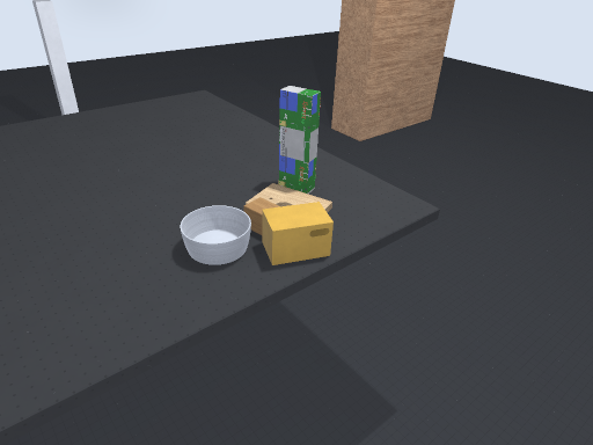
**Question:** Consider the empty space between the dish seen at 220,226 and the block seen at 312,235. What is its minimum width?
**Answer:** 0.9 inches

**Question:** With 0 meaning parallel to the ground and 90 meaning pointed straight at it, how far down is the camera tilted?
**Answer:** 33 degrees

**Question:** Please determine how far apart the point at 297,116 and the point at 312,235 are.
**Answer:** 11.7 inches

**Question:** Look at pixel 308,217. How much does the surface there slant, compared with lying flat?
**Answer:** 0 degrees

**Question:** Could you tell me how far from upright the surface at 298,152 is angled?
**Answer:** 0 degrees

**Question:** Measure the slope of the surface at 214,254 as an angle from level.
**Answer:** 80 degrees

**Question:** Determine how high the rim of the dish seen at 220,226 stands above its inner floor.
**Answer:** 2.0 inches

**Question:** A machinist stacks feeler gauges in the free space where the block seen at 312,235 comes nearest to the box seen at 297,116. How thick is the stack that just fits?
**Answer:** 6.4 inches

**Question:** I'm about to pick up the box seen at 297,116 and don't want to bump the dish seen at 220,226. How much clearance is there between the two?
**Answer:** 8.3 inches

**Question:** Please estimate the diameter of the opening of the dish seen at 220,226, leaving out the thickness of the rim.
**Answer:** 5.1 inches

